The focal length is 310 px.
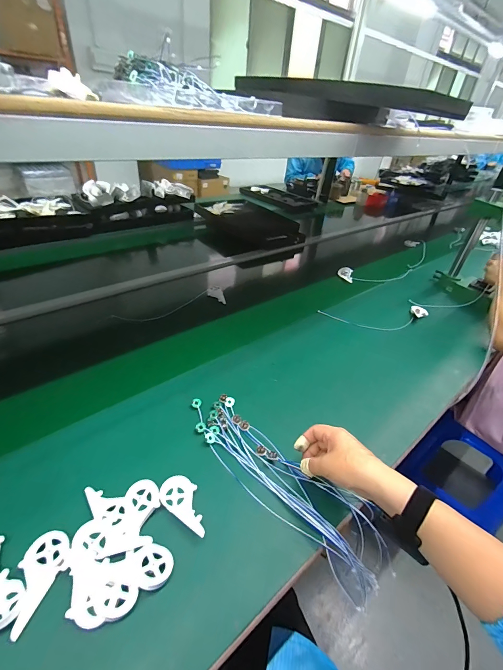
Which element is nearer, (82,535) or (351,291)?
(82,535)

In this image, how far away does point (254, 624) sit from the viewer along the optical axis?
13.61 inches

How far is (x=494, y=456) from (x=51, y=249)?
1.670 meters

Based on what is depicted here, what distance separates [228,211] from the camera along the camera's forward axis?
1.454 metres

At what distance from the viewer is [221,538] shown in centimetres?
41.4

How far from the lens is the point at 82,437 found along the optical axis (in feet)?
1.645

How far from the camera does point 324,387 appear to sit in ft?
2.259

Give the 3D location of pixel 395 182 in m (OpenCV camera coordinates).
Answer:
(1.112, -1.179, 2.386)

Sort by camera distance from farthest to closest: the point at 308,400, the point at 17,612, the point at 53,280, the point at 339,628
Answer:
the point at 53,280, the point at 339,628, the point at 308,400, the point at 17,612

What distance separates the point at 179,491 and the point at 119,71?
66.6cm

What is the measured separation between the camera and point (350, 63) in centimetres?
154.6

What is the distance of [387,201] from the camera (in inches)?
82.12

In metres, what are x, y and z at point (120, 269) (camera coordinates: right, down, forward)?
(-0.587, -0.293, 1.385)

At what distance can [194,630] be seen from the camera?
0.336 metres

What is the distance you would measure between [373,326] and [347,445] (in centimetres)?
53.0

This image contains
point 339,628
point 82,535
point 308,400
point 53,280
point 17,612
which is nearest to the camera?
point 17,612

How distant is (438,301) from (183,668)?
1.026 m

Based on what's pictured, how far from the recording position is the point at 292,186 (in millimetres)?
2056

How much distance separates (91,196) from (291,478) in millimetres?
1286

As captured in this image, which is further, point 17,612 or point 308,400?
point 308,400

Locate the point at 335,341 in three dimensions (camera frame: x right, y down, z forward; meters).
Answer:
(0.220, 0.016, 0.814)

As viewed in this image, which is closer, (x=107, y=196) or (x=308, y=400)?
(x=308, y=400)

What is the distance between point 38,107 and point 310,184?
1930mm
